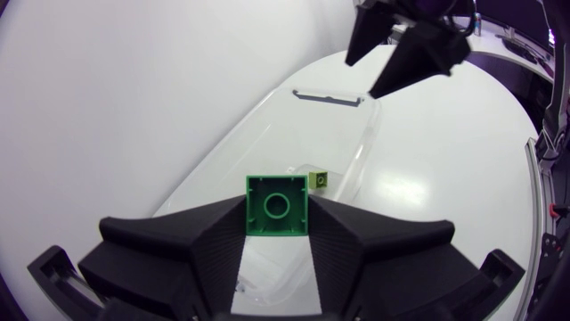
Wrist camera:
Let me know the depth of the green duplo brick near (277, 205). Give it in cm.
10.2
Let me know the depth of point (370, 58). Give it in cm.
70.4
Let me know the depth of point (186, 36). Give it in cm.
43.2
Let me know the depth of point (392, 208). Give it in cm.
30.4
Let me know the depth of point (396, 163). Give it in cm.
36.0
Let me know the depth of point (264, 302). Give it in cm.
12.5
